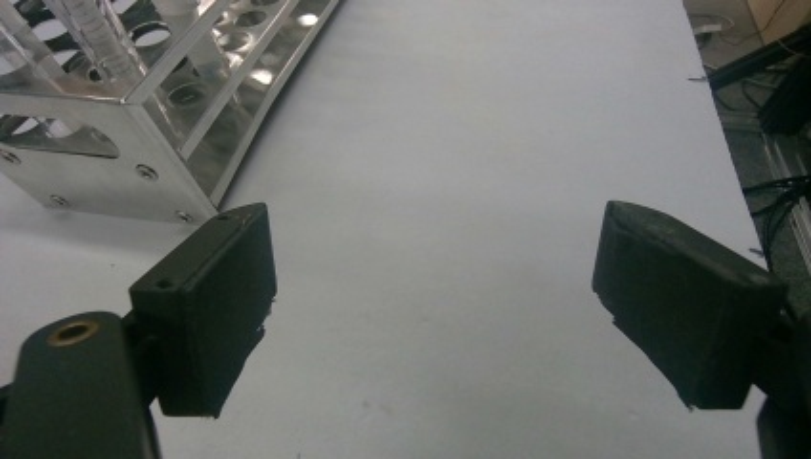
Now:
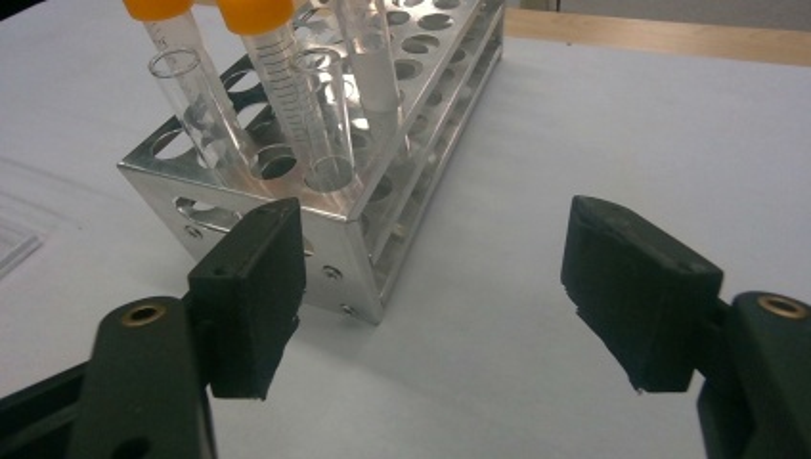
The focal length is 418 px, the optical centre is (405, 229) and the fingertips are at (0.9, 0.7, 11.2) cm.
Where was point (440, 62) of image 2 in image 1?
out of view
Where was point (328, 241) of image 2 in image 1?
[122, 133]
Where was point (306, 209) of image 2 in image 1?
[87, 97]
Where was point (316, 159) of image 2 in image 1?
[102, 58]
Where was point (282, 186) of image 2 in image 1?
[69, 82]
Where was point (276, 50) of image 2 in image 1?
out of view
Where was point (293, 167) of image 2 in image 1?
[81, 65]
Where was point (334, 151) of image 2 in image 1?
[124, 50]
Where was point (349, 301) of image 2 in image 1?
[178, 204]
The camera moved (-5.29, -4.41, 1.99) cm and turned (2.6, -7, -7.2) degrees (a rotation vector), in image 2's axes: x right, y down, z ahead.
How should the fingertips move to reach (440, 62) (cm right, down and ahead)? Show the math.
Same point in image 1: out of view, so can't triangulate
Estimated depth ≈ 18.8 cm
Right of the camera = (x − centre x) × depth / focal length = (440 − 405) × 18.8 / 418 = 1.6 cm
Down from the camera = (y − centre y) × depth / focal length = (62 − 229) × 18.8 / 418 = -7.5 cm
Offset = (right, down, depth) − fingertips = (1.6, -7.5, 18.8) − (0.9, 0.7, 11.2) = (0.7, -8.2, 7.6) cm
Would the fingertips close on that exact spot? no
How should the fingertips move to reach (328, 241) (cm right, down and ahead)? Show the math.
Same point in image 1: (122, 133)
Lens distortion: small
Without the rotation = (122, 133) rotated by (-2.6, 7, 7.2) degrees = (205, 130)
Shift in x = 205 − 328 = -123 px
Pixels from centre = 205 − 405 = -200 px
Depth = (focal length × move right − pixels from centre × move ahead) / shift = (418 × (-5.29) − (-200) × 1.99) / (-123) = (-2211.22 − (-398)) / (-123) = -1813.22 / (-123) = 14.7 cm
Right of the camera = (x − centre x) × depth / focal length = (328 − 405) × 14.7 / 418 = -2.7 cm
Down from the camera = (y − centre y) × depth / focal length = (241 − 229) × 14.7 / 418 = 0.4 cm
Offset = (right, down, depth) − fingertips = (-2.7, 0.4, 14.7) − (0.9, 0.7, 11.2) = (-3.6, -0.3, 3.5) cm
Would the fingertips close on that exact spot? no
